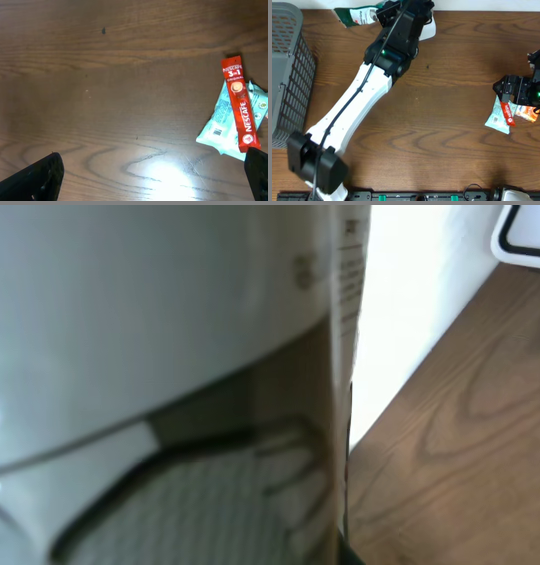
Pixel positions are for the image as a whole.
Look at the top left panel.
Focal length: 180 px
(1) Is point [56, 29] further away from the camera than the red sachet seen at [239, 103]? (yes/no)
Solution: Yes
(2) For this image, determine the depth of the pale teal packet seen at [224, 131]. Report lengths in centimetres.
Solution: Approximately 29.0 centimetres
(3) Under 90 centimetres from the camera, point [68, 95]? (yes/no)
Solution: Yes
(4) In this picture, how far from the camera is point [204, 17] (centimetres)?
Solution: Approximately 33.2 centimetres
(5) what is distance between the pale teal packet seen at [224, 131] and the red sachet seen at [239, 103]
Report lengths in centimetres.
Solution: Approximately 5.2 centimetres
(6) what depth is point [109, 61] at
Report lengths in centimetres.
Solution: Approximately 41.2 centimetres
